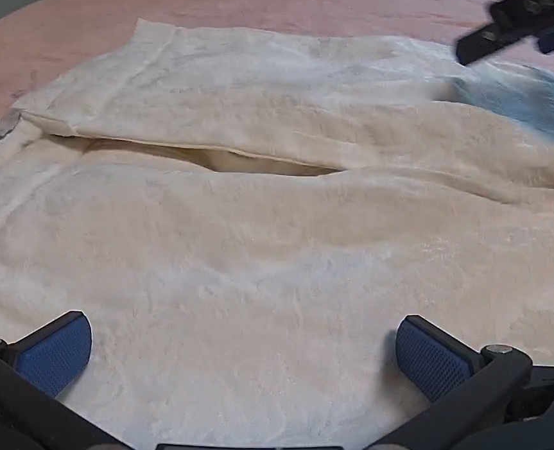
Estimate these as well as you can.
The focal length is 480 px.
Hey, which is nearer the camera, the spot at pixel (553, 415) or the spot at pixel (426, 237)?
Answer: The spot at pixel (553, 415)
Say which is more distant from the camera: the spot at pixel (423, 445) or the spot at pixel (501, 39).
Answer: The spot at pixel (501, 39)
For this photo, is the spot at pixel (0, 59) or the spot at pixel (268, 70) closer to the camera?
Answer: The spot at pixel (268, 70)
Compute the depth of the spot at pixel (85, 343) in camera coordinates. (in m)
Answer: ~0.128 meters
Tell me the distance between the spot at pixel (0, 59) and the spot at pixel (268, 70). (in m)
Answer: ~0.293 meters
